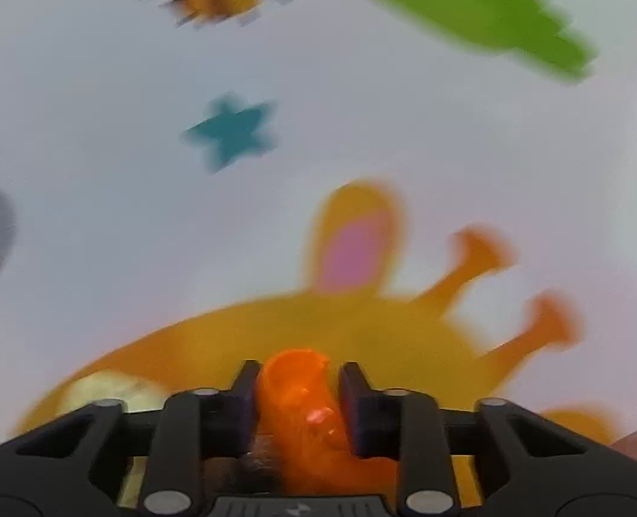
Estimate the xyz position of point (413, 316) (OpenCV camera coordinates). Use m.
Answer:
(0.040, 0.024, 0.184)

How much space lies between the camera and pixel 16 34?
22.9 cm

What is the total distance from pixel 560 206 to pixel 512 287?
0.062m

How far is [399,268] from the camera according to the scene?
19.7 cm

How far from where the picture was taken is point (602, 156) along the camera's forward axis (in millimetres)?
229

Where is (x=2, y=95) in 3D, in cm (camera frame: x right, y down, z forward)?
(-19.7, -10.4, 21.4)

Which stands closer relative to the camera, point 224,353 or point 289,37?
point 224,353

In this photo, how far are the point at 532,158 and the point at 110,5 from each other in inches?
11.01

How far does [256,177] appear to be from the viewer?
216 mm

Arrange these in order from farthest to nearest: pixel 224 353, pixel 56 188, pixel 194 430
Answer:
pixel 56 188 → pixel 224 353 → pixel 194 430

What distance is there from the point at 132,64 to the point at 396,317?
0.201 meters

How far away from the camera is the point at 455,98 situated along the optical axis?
0.802 feet

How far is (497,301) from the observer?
0.185 m

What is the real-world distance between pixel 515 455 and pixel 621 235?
19.3cm

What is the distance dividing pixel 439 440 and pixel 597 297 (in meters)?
0.157

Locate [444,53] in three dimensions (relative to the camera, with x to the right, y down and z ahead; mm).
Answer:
(82, -132, 259)

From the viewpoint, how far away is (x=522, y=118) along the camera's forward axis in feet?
0.788

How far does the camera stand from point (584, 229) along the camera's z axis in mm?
204

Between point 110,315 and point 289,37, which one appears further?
point 289,37

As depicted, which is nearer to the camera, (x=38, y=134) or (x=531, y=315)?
(x=531, y=315)

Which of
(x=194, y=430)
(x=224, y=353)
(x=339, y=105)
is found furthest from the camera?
(x=339, y=105)

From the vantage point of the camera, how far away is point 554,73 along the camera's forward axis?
0.262 metres

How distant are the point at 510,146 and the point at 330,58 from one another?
116mm
